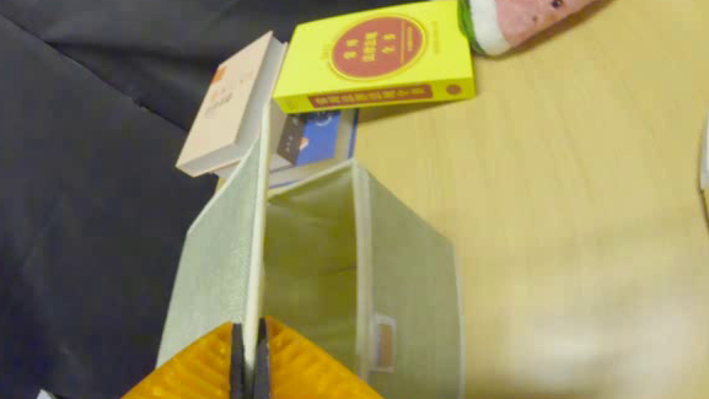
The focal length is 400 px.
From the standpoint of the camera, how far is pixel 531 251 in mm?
352

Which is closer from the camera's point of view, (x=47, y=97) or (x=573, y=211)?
(x=573, y=211)

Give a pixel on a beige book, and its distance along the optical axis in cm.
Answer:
(230, 104), 58.2 cm

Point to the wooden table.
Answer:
[596,198]

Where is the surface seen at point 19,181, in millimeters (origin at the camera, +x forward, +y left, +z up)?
(658, 744, 26)

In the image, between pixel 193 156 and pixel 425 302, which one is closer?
pixel 425 302

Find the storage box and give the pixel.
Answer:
(369,278)

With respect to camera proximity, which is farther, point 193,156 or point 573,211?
point 193,156

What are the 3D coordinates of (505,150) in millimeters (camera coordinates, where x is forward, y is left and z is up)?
(426, -175, 57)

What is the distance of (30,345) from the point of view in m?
0.64

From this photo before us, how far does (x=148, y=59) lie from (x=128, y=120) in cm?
19.0

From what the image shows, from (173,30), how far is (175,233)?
582mm

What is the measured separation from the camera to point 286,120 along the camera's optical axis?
1.796 feet

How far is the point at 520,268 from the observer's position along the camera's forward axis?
1.153ft

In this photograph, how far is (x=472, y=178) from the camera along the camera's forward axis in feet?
1.44

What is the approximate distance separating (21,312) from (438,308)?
0.90 meters

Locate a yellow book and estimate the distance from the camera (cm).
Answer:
[377, 57], 49.1 cm

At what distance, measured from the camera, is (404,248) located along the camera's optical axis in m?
0.29

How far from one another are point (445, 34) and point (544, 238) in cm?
31.7

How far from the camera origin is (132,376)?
2.690 ft

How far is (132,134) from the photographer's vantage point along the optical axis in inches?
34.02
